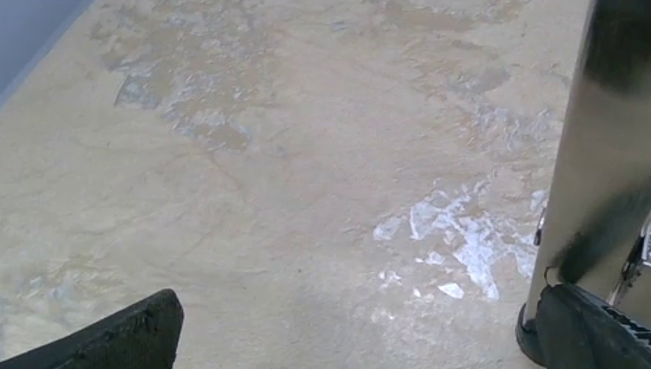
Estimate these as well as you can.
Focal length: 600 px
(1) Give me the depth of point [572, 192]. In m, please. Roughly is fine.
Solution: 0.12 m.
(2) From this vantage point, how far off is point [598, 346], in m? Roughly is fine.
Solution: 0.11 m.
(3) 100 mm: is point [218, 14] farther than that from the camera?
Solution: Yes.
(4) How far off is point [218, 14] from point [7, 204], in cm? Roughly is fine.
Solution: 12 cm.
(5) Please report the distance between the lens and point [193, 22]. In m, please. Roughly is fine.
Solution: 0.29 m.
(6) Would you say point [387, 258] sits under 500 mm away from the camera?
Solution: Yes.
